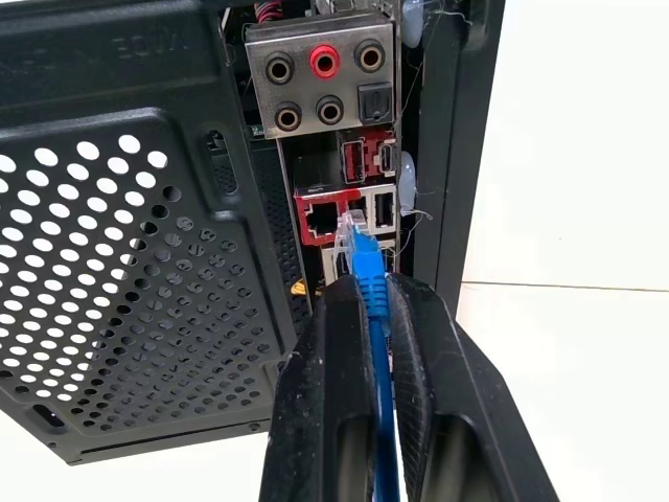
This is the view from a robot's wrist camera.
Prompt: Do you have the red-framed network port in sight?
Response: yes

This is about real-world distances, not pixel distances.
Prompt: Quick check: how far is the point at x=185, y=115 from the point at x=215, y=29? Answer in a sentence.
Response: That's roughly 2.2 centimeters.

